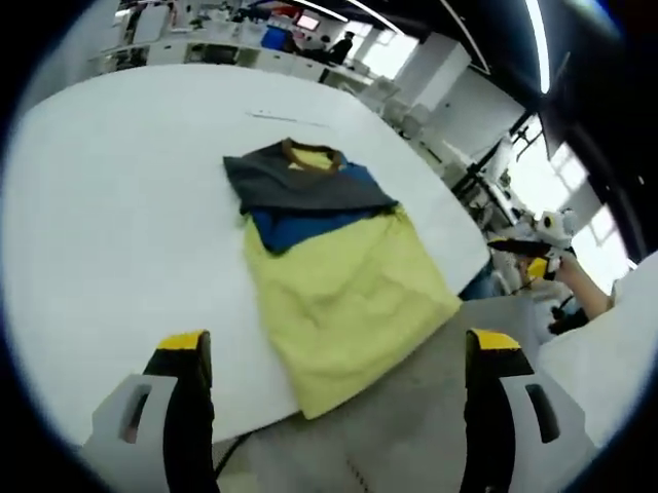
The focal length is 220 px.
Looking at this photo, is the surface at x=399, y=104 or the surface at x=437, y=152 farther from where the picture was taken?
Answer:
surface at x=437, y=152
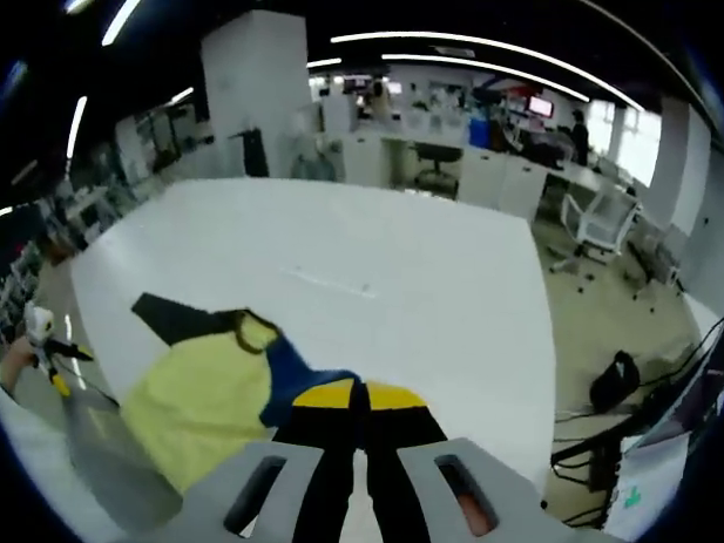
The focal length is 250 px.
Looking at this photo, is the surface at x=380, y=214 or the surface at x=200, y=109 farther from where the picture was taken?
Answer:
surface at x=200, y=109
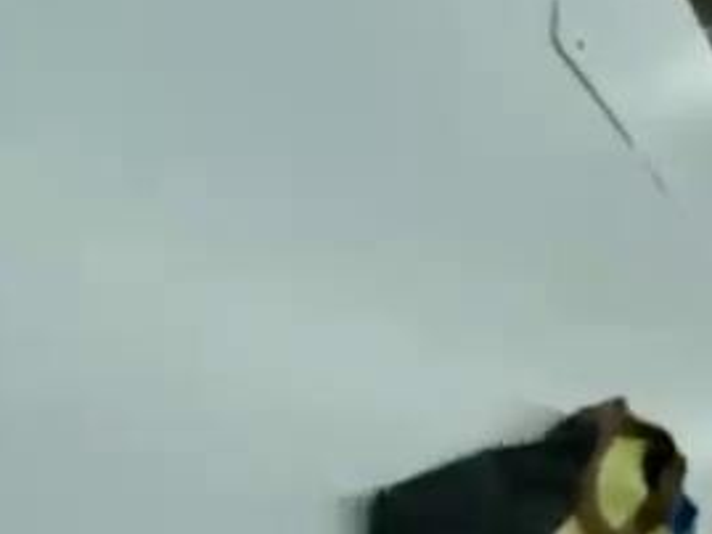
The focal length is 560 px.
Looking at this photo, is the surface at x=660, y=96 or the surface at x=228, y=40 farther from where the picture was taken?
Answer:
surface at x=660, y=96
